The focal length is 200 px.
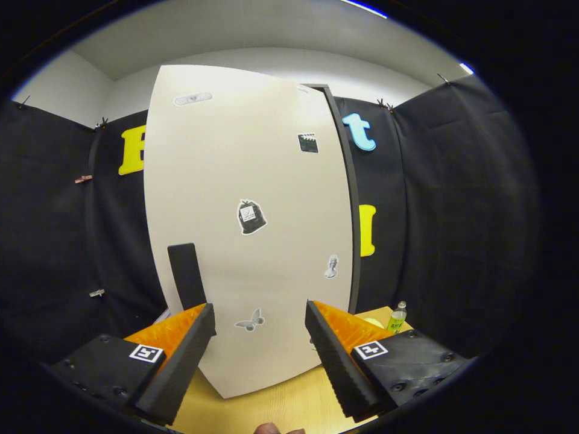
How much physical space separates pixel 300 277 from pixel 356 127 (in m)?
1.000

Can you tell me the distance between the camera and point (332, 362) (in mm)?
75

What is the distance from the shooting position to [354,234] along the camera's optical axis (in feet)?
1.303

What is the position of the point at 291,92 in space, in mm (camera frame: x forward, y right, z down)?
(337, 17, -298)

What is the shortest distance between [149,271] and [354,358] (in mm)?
958

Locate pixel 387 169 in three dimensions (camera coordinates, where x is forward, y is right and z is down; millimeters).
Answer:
(1003, 566, -308)

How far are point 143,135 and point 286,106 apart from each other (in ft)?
2.569

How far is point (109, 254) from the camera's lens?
2.147 feet

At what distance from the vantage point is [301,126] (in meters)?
0.341

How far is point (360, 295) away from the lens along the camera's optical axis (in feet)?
3.339

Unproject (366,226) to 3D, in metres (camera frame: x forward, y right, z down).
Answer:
(0.992, 0.409, 0.056)

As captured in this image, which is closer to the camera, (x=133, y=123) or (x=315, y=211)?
(x=315, y=211)

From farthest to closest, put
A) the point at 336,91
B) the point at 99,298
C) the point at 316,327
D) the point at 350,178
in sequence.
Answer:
the point at 336,91 → the point at 99,298 → the point at 350,178 → the point at 316,327

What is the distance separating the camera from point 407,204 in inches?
40.49

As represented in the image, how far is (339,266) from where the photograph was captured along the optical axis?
38.1cm

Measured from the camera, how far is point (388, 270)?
40.74 inches

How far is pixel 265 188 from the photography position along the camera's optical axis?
304 mm

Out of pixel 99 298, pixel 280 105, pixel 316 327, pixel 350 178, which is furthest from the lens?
pixel 99 298

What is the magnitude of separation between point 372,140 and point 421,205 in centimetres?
49.2

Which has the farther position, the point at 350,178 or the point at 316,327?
the point at 350,178

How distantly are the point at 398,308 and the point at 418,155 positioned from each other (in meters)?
0.909

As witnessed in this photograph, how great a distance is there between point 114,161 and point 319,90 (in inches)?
38.01
